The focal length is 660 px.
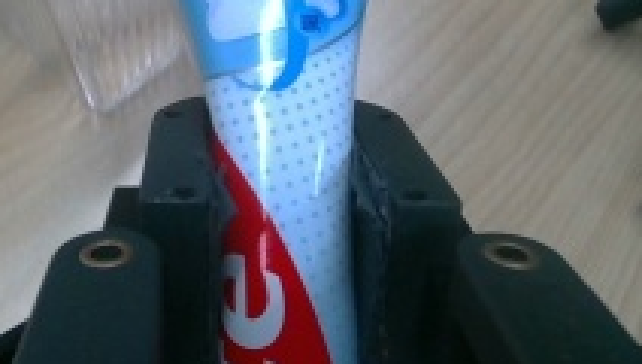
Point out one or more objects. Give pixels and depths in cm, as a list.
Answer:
- blue-white-red toothpaste tube (277,28): 8.8 cm

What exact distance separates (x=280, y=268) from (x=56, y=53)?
0.183m

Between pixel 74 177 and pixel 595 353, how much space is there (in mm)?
215

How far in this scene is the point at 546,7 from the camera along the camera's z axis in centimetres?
31.1

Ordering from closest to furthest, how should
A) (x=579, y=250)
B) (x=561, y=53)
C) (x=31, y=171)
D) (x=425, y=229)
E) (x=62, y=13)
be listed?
(x=425, y=229) → (x=62, y=13) → (x=31, y=171) → (x=579, y=250) → (x=561, y=53)

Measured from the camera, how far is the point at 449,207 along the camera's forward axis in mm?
83

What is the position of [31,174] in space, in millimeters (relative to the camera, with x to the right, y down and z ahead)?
(-111, -3, 240)

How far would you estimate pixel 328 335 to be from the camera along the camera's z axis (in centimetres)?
8.6

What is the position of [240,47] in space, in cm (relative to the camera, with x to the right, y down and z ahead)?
(-1.1, -1.8, 8.7)

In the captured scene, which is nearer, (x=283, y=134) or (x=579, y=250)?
(x=283, y=134)

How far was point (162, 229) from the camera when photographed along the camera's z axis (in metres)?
0.078

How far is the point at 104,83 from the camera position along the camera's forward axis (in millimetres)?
241

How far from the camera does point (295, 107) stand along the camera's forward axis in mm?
88

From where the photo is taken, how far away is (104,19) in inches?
8.17

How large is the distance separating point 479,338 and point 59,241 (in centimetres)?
19.6

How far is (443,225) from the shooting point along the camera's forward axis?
0.083 metres

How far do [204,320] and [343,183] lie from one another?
0.026 meters
